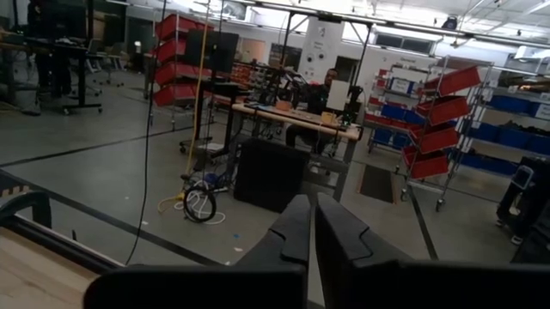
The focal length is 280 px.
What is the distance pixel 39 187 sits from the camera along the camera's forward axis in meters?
2.136

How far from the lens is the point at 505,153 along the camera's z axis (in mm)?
4396

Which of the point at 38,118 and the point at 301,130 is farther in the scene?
the point at 38,118

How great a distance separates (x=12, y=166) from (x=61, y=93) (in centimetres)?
200.5

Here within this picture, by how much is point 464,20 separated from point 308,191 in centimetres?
408.3

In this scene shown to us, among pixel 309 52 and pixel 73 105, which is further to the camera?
pixel 309 52

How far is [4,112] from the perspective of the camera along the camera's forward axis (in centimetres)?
341.6

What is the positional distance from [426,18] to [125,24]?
5049 mm

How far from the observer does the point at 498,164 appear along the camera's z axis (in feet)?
14.180

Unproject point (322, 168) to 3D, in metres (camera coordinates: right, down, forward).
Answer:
(0.421, 0.118, 2.594)

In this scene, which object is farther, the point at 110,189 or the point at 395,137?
the point at 395,137

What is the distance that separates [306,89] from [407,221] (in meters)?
1.742

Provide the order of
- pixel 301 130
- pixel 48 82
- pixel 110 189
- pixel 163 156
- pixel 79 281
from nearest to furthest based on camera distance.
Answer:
pixel 79 281 < pixel 110 189 < pixel 301 130 < pixel 163 156 < pixel 48 82

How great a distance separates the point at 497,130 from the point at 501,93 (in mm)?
586

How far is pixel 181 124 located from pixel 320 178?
8.765ft

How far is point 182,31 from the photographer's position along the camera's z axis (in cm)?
356.1

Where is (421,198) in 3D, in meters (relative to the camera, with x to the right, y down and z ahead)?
(1.849, 0.548, 3.573)

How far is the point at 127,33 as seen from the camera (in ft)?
15.561

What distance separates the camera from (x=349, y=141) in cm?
251.7

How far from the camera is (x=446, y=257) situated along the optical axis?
238.3cm

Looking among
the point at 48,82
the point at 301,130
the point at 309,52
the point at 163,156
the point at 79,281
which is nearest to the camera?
the point at 79,281

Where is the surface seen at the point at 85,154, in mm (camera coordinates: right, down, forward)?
(-1948, -19, 2824)

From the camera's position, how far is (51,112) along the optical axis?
12.334 ft
